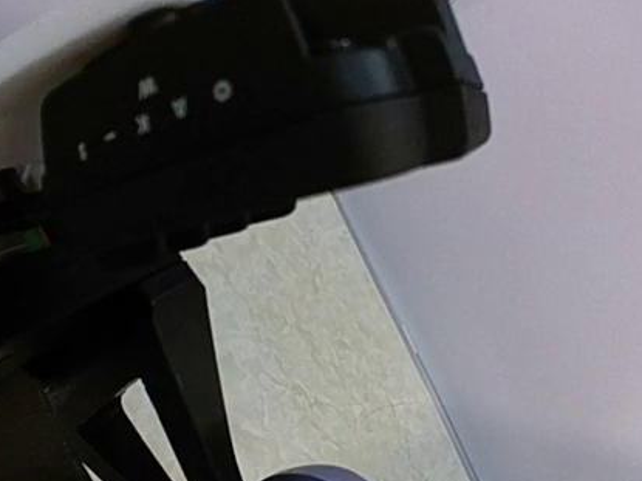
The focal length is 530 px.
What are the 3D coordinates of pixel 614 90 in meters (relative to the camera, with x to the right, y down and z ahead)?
(0.353, -0.186, 0.554)

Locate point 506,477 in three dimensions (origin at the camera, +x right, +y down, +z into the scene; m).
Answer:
(0.250, 0.318, 0.631)

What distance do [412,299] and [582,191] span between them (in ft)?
0.917

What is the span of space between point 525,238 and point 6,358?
63.7 centimetres

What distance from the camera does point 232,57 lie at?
0.045 m

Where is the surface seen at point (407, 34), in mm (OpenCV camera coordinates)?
(8, -19, 45)

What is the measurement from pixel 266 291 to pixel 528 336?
0.332 m

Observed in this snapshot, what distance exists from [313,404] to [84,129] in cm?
50.1

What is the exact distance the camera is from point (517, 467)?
0.623 m

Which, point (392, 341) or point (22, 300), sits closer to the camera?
point (22, 300)

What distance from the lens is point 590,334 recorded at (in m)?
0.572

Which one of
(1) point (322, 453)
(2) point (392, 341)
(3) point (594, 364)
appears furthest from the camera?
(2) point (392, 341)

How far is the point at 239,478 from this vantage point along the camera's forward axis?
11.1 cm

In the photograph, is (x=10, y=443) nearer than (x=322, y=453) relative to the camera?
Yes

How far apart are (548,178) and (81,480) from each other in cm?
63.6

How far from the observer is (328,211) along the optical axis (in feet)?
2.456

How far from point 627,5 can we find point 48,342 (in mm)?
694

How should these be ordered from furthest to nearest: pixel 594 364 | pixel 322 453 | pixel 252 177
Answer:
1. pixel 594 364
2. pixel 322 453
3. pixel 252 177

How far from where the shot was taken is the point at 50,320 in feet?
0.271

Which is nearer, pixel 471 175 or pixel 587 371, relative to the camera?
pixel 587 371

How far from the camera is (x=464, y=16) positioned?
68.0 centimetres

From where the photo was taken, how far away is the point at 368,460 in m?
0.528

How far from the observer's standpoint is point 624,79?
0.546m
